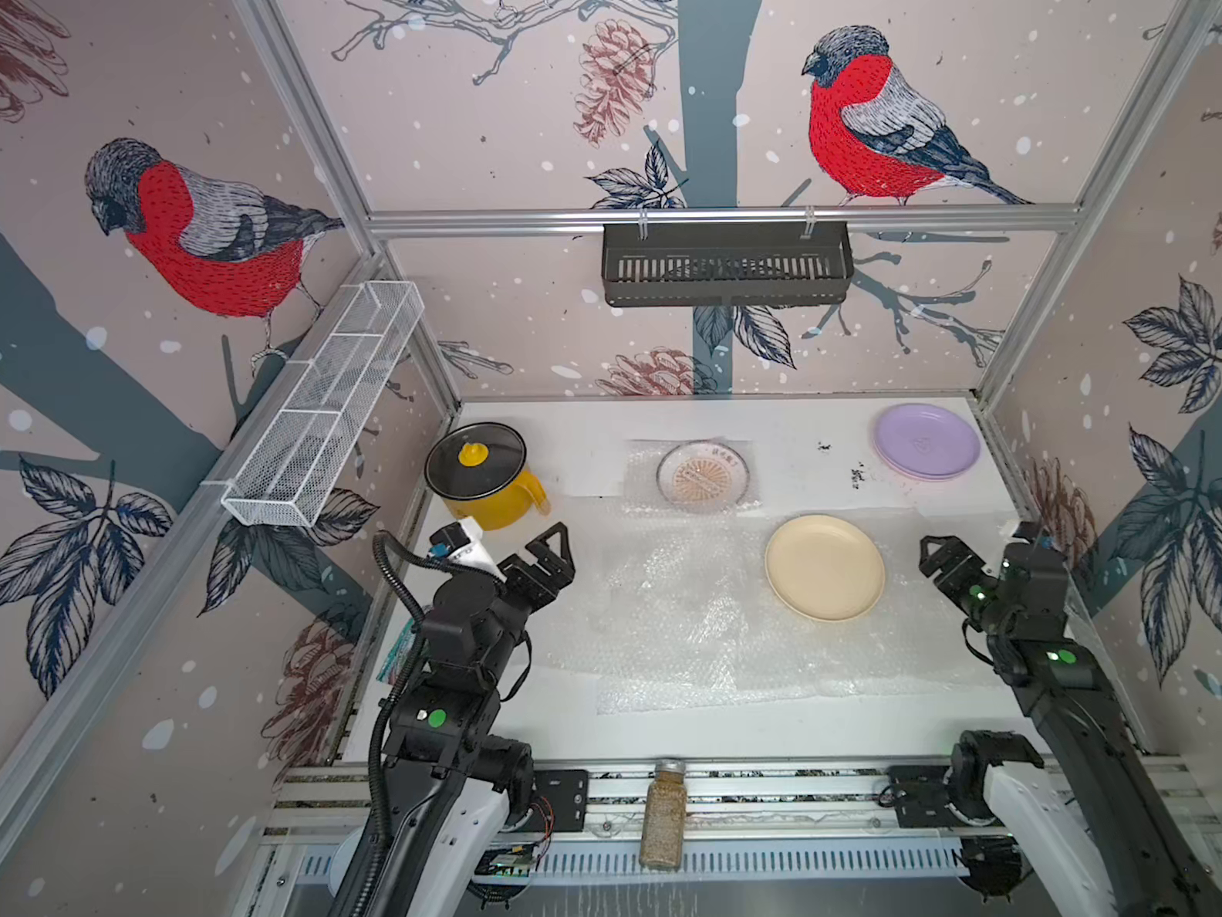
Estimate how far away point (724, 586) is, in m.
0.890
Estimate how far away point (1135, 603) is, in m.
0.842
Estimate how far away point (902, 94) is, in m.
0.838
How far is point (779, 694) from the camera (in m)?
0.835
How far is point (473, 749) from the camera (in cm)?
53.4
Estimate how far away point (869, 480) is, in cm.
109.7
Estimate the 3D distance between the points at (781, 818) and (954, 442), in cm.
76.2
